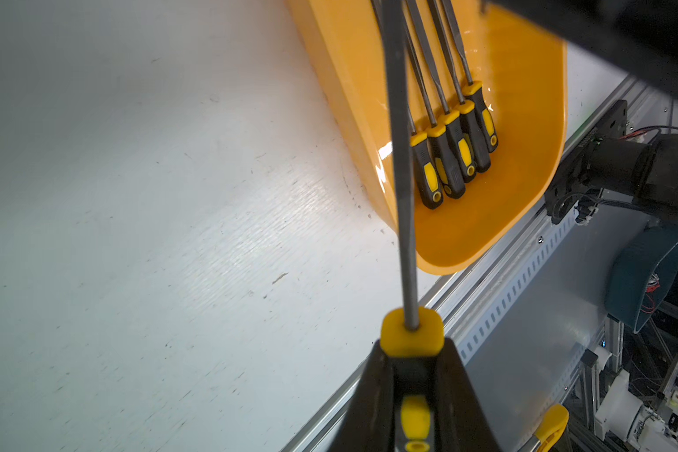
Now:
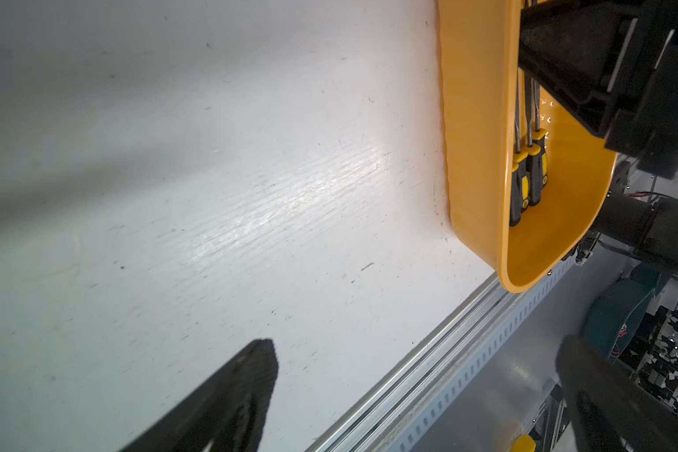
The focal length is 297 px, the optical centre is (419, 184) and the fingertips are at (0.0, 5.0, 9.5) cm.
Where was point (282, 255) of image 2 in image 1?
[156, 287]
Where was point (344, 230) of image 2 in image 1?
[233, 247]
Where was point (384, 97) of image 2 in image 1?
[234, 94]
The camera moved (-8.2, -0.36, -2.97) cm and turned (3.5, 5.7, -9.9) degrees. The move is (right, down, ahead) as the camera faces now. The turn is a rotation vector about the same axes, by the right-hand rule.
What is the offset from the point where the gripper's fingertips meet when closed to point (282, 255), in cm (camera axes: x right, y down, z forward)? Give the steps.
In image 1: (156, 287)
Lens distortion: small
Corrected for the turn = (156, 287) rotated by (-3.5, -5.7, 9.9) degrees = (74, 264)
Disparity in x = 74 - 282 = -208 px
Pixels from centre = 74 - 419 = -345 px
Depth = (focal length * move right - pixels from centre * move ahead) / disparity = (297 * (-8.2) - (-345) * (-2.97)) / (-208) = (-2435.4 - 1024.65) / (-208) = -3460.05 / (-208) = 16.6 cm
Right of the camera ~ -7.6 cm
Down from the camera ~ 3.7 cm
Offset = (right, down, depth) - fingertips = (-7.6, 3.7, 16.6) - (0.0, 5.0, 9.5) = (-7.6, -1.3, 7.1) cm
Between the fingers? no
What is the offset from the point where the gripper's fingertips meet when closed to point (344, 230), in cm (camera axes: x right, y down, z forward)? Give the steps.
In image 1: (233, 247)
Lens distortion: small
Corrected for the turn = (233, 247) rotated by (-3.5, -5.7, 9.9) degrees = (176, 233)
Disparity in x = 176 - 344 = -168 px
Pixels from centre = 176 - 419 = -243 px
Depth = (focal length * move right - pixels from centre * move ahead) / disparity = (297 * (-8.2) - (-243) * (-2.97)) / (-168) = (-2435.4 - 721.71) / (-168) = -3157.11 / (-168) = 18.8 cm
Right of the camera = (x - centre x) * depth / focal length = (344 - 419) * 18.8 / 297 = -4.7 cm
Down from the camera = (y - centre y) * depth / focal length = (230 - 184) * 18.8 / 297 = 2.9 cm
Offset = (right, down, depth) - fingertips = (-4.7, 2.9, 18.8) - (0.0, 5.0, 9.5) = (-4.7, -2.1, 9.3) cm
Between the fingers? no
